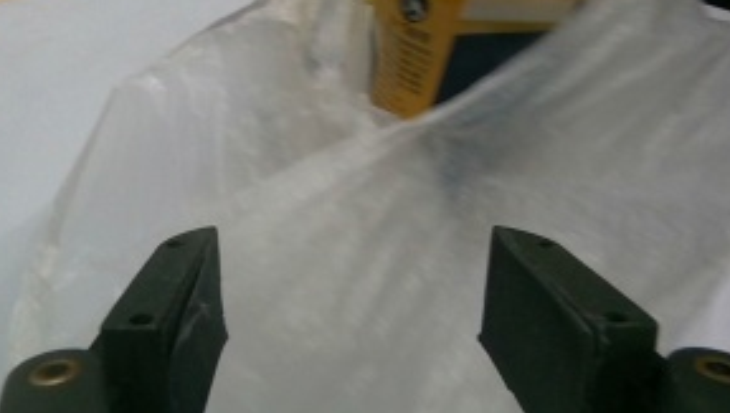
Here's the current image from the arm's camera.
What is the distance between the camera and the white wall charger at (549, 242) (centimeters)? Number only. not in frame
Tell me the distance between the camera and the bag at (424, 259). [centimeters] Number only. 24
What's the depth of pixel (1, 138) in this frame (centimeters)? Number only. 25
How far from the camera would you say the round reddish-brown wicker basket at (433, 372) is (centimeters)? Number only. not visible
